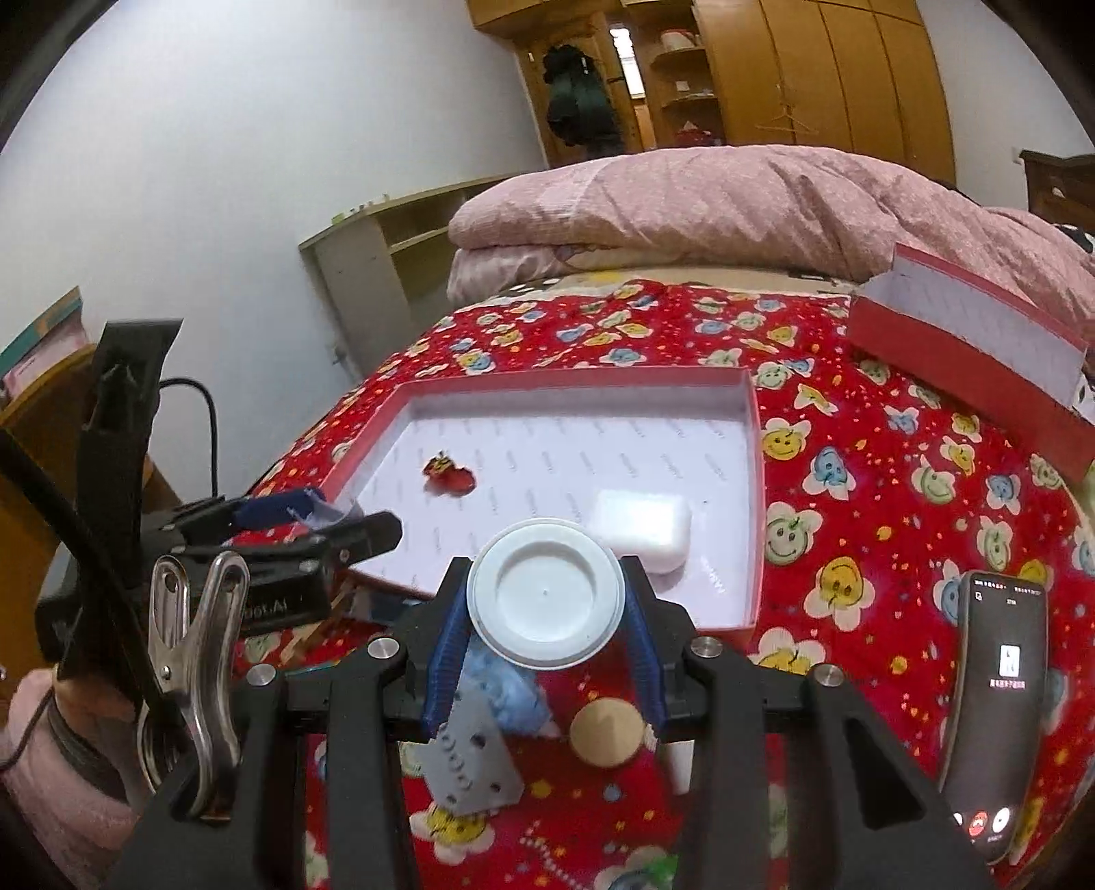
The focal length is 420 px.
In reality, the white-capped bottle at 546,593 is 4.0 centimeters wide.
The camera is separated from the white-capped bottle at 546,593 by 10.4 centimeters.
